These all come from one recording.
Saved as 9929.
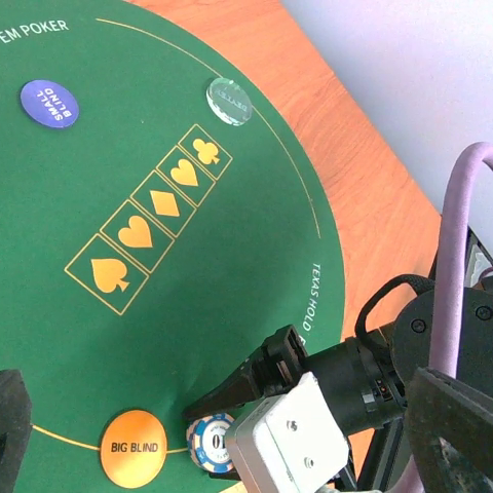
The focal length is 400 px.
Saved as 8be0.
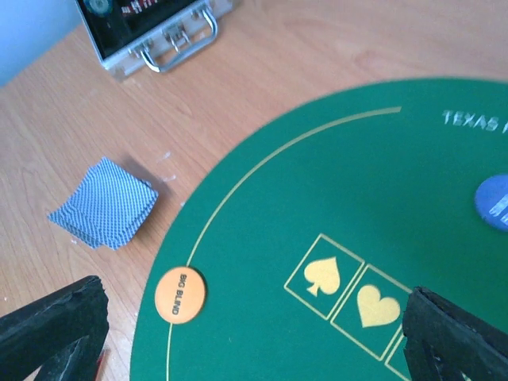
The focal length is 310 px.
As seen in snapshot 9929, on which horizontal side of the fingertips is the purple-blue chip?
Left

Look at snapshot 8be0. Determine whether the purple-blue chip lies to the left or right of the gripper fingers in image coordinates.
Right

